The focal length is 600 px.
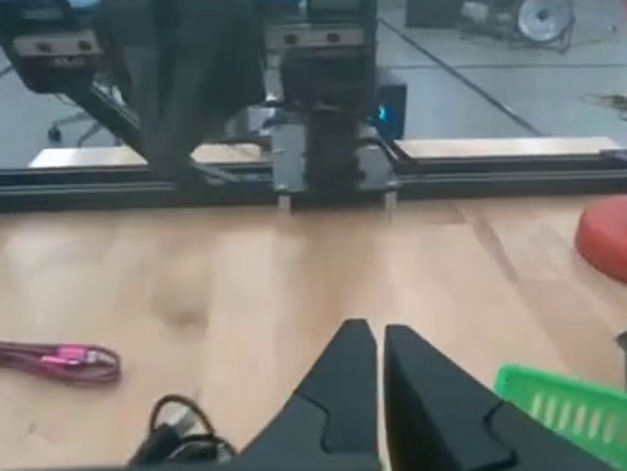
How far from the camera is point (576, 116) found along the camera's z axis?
3389mm

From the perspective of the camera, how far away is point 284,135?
2.374 feet

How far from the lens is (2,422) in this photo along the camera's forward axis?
344 mm

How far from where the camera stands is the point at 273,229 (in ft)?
1.862

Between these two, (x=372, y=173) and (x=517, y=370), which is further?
(x=372, y=173)

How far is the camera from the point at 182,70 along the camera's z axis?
26.9 centimetres

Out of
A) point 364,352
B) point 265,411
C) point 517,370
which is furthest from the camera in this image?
point 265,411

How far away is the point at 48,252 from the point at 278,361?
10.10 inches

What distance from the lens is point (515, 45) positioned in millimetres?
4425

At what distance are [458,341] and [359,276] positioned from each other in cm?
11.0

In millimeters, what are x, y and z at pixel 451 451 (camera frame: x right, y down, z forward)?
(15, 23, 63)

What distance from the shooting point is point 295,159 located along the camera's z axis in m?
0.656

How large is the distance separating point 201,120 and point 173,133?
23mm

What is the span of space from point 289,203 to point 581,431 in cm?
37.3

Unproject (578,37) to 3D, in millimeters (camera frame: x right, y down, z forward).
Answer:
(1933, -1441, 4292)

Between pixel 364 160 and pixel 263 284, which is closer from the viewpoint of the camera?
pixel 263 284

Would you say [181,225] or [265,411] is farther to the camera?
[181,225]

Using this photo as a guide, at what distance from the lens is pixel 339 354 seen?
8.9 cm

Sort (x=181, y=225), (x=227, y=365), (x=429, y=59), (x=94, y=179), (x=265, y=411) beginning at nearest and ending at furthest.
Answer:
(x=265, y=411)
(x=227, y=365)
(x=181, y=225)
(x=94, y=179)
(x=429, y=59)

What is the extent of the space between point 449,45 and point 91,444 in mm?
4359

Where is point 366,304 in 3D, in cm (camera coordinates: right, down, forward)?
(4.1, 5.3, 45.2)

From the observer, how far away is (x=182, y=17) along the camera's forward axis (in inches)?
10.95

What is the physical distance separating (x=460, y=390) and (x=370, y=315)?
36.4 cm
